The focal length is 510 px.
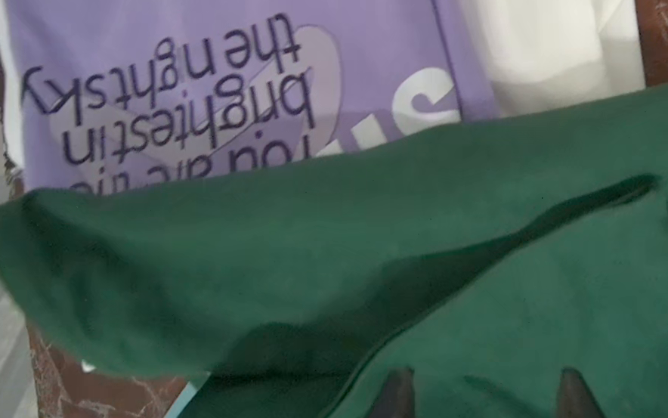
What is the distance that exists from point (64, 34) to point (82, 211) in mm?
82

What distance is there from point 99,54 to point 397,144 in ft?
0.48

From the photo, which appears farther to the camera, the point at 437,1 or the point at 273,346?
the point at 273,346

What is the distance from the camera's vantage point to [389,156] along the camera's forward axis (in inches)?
6.54

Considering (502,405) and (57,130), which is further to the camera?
(57,130)

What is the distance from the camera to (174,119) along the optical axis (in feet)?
0.74

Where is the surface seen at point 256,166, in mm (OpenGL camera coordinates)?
(-26, 16, -206)

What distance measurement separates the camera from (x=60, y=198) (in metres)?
0.21

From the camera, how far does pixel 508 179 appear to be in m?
0.15

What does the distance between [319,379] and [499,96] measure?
0.12 m

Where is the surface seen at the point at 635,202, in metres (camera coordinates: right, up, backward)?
(0.092, 0.000, -0.141)

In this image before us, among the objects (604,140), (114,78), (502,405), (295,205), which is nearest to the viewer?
(604,140)

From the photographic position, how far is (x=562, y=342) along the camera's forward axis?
0.17 meters

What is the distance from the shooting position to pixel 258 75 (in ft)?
0.66

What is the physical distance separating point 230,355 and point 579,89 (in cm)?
15.7

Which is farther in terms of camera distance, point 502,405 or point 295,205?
point 502,405

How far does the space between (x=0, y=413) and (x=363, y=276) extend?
0.38 m

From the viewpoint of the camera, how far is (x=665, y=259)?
14.7 cm

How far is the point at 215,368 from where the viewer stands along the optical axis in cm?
22.3

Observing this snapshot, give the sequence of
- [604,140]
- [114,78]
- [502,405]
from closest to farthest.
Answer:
[604,140]
[502,405]
[114,78]

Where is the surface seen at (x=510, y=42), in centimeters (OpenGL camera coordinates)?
(5.9, 5.2, -16.0)

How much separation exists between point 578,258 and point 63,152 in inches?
8.38

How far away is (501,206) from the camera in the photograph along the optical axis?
15.4cm
